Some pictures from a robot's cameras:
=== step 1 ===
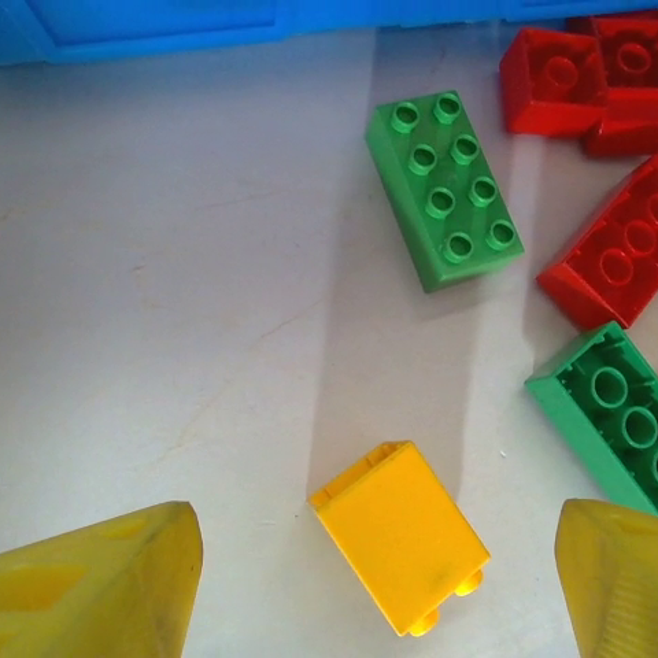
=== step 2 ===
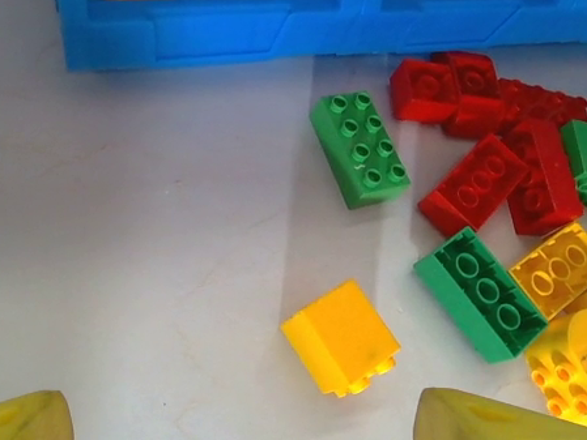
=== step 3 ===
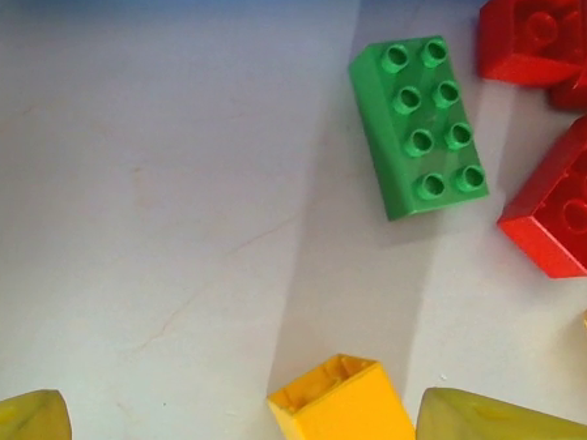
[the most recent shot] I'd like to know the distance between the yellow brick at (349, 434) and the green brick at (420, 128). 0.11 m
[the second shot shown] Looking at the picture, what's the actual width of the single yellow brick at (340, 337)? 0.04 m
